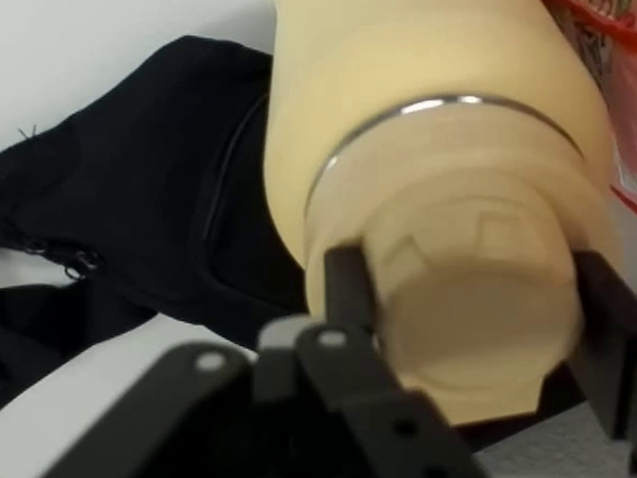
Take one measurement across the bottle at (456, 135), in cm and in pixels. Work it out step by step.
Real size ~ 8.6 cm
Edges: (266, 146), (608, 127)
Size in the image = sqrt((608 - 266)**2 + (146 - 127)**2) = 343 px
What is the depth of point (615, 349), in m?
0.136
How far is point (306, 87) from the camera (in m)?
0.200
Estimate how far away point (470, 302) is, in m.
0.157
